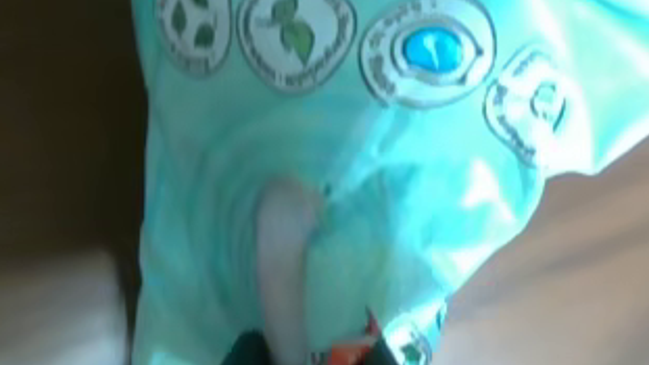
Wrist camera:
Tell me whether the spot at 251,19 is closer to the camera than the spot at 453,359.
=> yes
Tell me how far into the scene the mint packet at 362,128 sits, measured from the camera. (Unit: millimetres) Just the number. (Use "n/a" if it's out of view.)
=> 80
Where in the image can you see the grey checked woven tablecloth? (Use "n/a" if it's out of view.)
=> n/a
